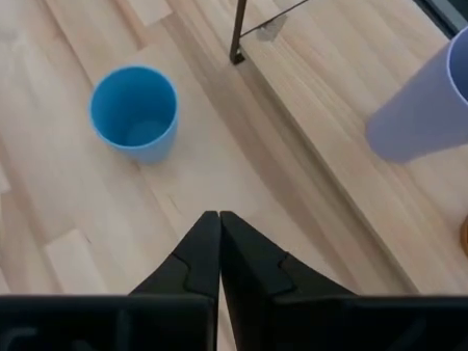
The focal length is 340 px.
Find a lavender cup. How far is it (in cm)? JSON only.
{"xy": [453, 92], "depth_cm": 21.7}
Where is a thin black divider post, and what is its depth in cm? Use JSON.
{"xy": [239, 17], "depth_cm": 33.1}
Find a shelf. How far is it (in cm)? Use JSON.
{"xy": [329, 71], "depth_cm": 36.2}
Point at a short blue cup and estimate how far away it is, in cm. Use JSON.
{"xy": [134, 110], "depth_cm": 37.0}
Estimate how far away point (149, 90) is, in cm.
33.6
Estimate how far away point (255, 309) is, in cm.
6.9
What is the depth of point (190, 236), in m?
0.085
